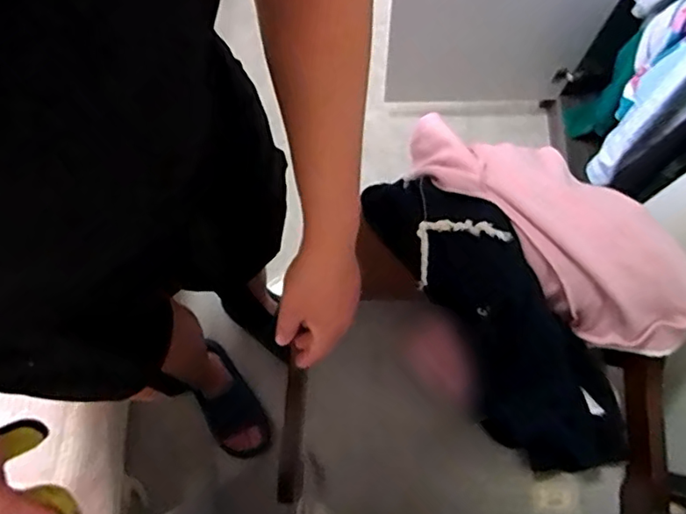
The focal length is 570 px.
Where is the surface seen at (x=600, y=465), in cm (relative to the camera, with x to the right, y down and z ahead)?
(33.0, 26.7, 73.7)

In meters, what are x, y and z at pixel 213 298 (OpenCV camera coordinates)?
(-0.295, 0.095, 1.309)

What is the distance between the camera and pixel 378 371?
79.2 cm

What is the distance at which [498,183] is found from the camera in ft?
1.96

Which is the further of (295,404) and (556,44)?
(556,44)

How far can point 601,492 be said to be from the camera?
0.74m

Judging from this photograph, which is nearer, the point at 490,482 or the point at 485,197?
the point at 485,197

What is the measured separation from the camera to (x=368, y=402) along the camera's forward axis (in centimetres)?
79.2

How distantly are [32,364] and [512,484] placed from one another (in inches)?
23.37

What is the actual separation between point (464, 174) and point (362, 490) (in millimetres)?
444

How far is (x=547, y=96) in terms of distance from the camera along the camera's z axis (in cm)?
133.5

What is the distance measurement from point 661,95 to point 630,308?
42.4cm

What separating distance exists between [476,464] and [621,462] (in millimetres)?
182

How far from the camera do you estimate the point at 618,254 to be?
604 mm

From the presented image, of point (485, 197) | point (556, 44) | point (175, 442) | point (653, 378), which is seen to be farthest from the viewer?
point (175, 442)

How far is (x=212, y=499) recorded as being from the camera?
1244mm

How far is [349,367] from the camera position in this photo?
2.612 ft

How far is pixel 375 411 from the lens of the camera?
0.79m

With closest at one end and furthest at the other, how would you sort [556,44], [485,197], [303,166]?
1. [303,166]
2. [485,197]
3. [556,44]

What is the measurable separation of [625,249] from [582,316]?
90 mm

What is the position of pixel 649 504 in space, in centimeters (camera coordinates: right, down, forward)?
(39.0, 31.5, 73.0)

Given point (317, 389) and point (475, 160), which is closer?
point (475, 160)

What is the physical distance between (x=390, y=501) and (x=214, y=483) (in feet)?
2.08
